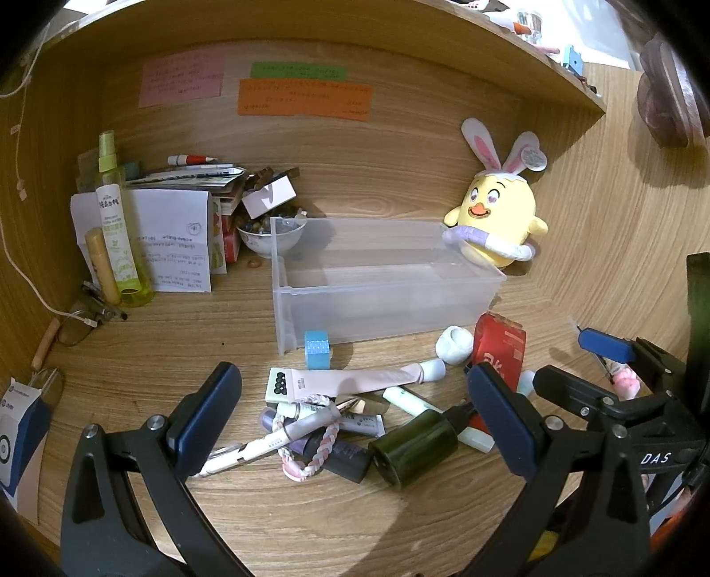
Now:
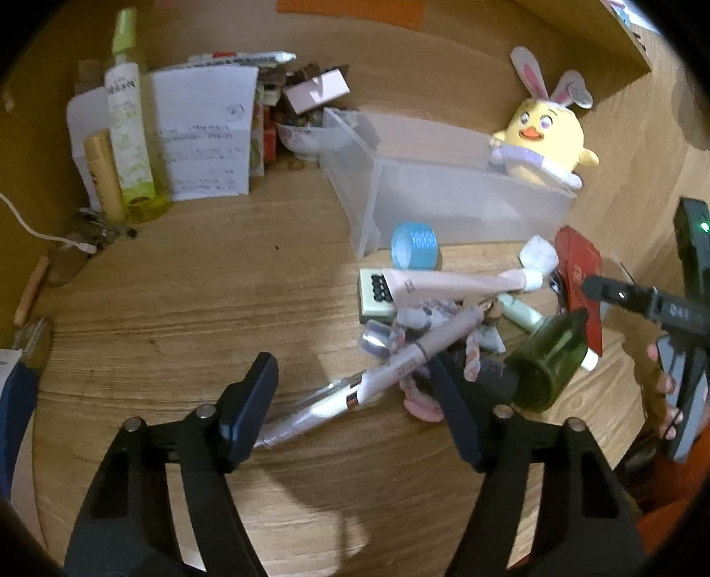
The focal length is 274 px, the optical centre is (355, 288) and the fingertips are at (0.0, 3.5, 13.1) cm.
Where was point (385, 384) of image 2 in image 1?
[260, 452]
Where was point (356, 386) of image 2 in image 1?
[243, 450]
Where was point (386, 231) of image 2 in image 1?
[299, 336]
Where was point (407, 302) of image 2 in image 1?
[297, 396]
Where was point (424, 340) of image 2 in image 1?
[290, 426]
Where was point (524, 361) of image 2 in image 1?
[378, 450]
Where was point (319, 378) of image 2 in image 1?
[233, 441]
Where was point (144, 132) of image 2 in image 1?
[129, 240]
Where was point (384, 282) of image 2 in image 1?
[284, 379]
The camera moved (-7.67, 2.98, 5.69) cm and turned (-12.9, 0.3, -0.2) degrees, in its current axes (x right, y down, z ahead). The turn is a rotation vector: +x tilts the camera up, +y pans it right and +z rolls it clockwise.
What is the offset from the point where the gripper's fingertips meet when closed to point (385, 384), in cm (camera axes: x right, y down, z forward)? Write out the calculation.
Match in image 1: (260, 452)
Lens distortion: too large to triangulate
Depth ≈ 11.5 cm
Right of the camera ≈ 1.3 cm
Down from the camera ≈ 4.2 cm
Offset = (right, down, depth) - fingertips = (1.3, 4.2, 11.5) - (0.0, 3.5, 13.1) = (1.3, 0.7, -1.6) cm
Would closing now pinch that exact spot? yes
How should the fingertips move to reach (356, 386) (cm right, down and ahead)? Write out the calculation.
Match in image 1: (243, 450)
Lens distortion: too large to triangulate
Depth ≈ 11.3 cm
Right of the camera ≈ 0.1 cm
Down from the camera ≈ 4.3 cm
Offset = (right, down, depth) - fingertips = (0.1, 4.3, 11.3) - (0.0, 3.5, 13.1) = (0.1, 0.8, -1.8) cm
Would closing now pinch that exact spot? yes
